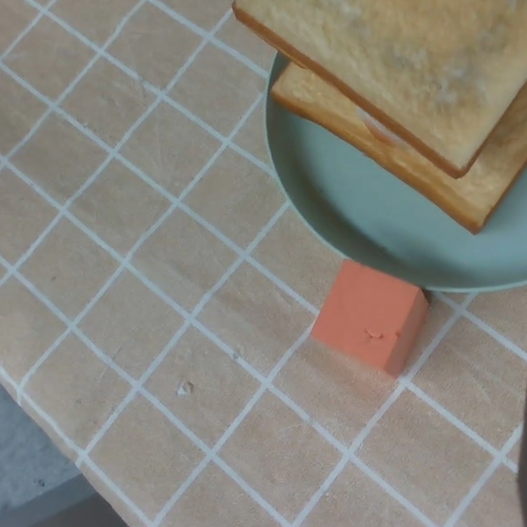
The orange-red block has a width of 0.043 m.
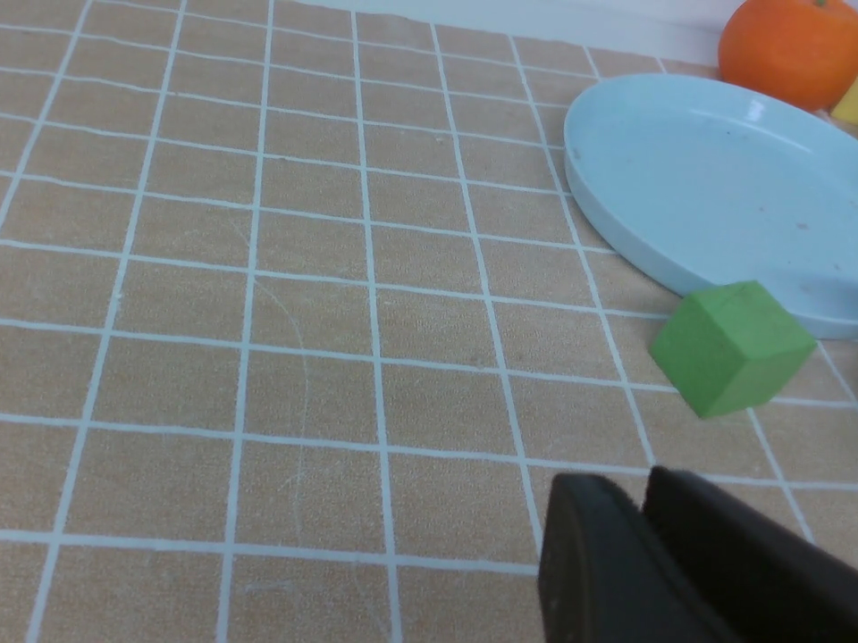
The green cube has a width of 0.047 m.
